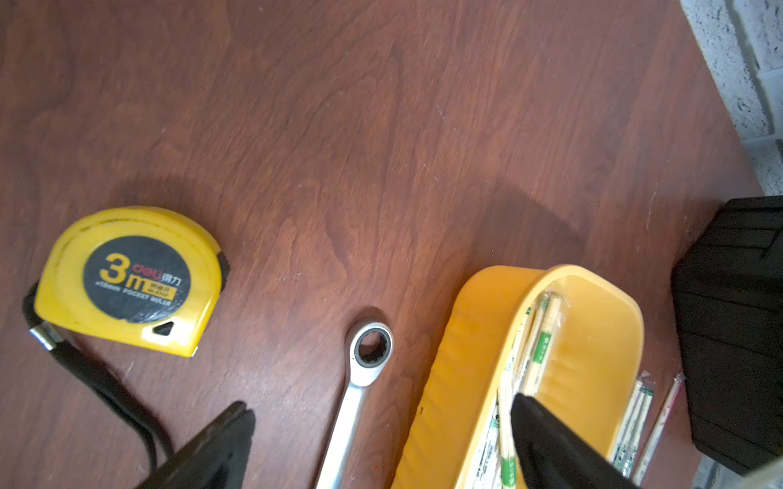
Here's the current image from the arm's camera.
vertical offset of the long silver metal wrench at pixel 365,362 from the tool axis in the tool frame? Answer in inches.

down: 2.2 inches

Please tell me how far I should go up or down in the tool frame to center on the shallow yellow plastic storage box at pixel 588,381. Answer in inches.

down: 5.1 inches

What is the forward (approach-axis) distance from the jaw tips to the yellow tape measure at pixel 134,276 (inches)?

1.3 inches

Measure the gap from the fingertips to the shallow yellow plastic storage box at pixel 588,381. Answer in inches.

9.9 inches

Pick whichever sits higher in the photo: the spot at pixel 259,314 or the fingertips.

the spot at pixel 259,314

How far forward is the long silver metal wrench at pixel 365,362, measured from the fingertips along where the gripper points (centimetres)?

6.7 centimetres

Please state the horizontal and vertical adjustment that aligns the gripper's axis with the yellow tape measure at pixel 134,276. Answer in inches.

left: 4.0 inches; up: 1.1 inches

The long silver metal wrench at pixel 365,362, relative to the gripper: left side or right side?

left

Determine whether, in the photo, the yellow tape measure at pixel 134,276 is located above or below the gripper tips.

above

